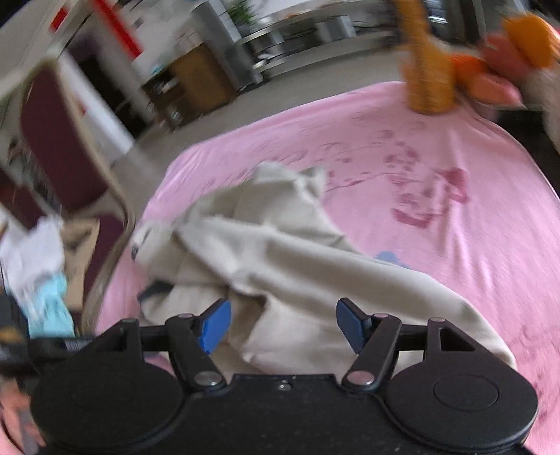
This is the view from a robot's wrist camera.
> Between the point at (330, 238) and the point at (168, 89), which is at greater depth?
the point at (168, 89)
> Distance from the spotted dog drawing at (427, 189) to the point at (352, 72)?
170.1 centimetres
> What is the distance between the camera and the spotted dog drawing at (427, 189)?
22.8 centimetres
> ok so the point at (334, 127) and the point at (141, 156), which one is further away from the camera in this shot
the point at (141, 156)
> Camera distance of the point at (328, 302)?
17.9 centimetres
